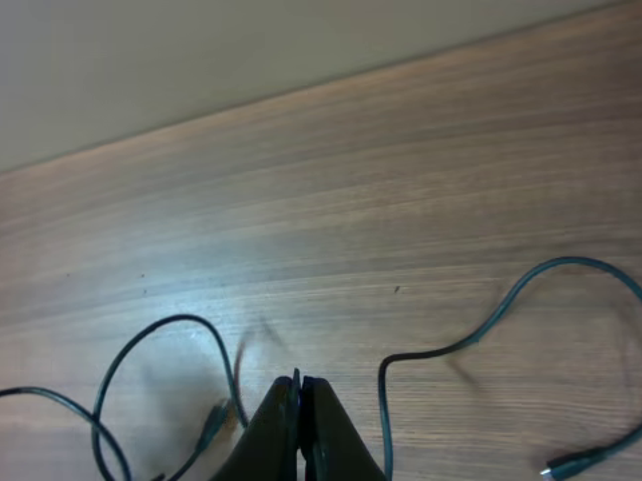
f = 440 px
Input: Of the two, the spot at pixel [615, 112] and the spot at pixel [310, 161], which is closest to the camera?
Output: spot at pixel [615, 112]
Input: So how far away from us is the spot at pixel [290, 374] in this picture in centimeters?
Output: 41.5
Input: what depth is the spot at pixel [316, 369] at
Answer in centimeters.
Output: 40.9
